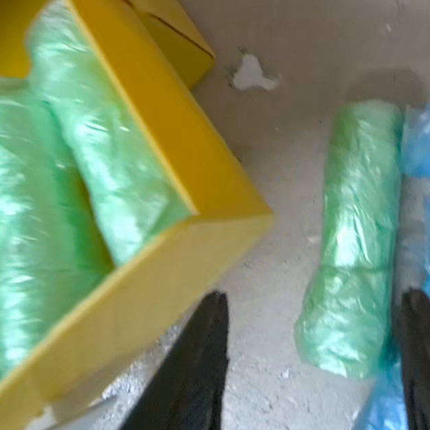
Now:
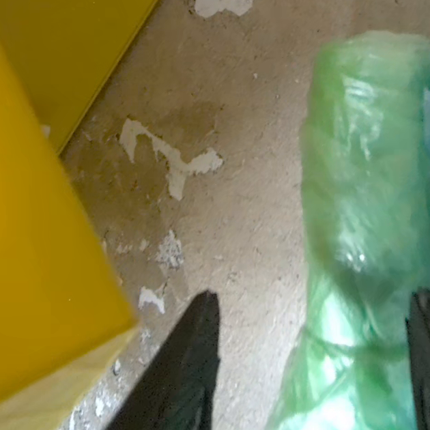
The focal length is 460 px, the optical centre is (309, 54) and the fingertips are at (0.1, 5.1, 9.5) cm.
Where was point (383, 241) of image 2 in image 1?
[373, 207]
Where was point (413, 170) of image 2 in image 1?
[390, 170]
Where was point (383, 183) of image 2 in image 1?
[375, 176]
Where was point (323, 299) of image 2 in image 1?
[336, 243]
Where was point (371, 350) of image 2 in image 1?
[363, 269]
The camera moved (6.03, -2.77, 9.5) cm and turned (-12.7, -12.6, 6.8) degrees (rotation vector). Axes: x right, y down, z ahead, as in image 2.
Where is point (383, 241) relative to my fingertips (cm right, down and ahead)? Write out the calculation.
Match in image 1: (373, 207)
Lens distortion: small
Without the rotation = (373, 207) rotated by (12.7, 12.6, -6.8) degrees = (488, 91)
Parallax in y = 91 - 241 = -150 px
Pixels from centre = 91 - 54 = 37 px
Depth = (focal length * move down - pixels from centre * move ahead) / parallax = (460 * (-2.77) - 37 * 9.5) / (-150) = (-1274.2 - 351.5) / (-150) = -1625.7 / (-150) = 10.8 cm
Right of the camera ≈ 1.7 cm
Down from the camera ≈ 4.1 cm
From the fingertips = (right, down, depth) - fingertips = (1.7, 4.1, 10.8) - (0.1, 5.1, 9.5) = (1.6, -1.0, 1.3) cm
Between the fingers? no
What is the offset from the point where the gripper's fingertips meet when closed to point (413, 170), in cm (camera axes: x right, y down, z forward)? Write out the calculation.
Match in image 1: (390, 170)
Lens distortion: small
Without the rotation = (390, 170) rotated by (12.7, 12.6, -6.8) degrees = (504, 53)
Parallax in y = 53 - 170 = -117 px
Pixels from centre = 53 - 54 = -1 px
Depth = (focal length * move down - pixels from centre * move ahead) / parallax = (460 * (-2.77) - (-1) * 9.5) / (-117) = (-1274.2 - (-9.5)) / (-117) = -1264.7 / (-117) = 10.8 cm
Right of the camera ≈ 2.5 cm
Down from the camera ≈ 2.5 cm
From the fingertips = (right, down, depth) - fingertips = (2.5, 2.5, 10.8) - (0.1, 5.1, 9.5) = (2.4, -2.6, 1.3) cm
Between the fingers? no
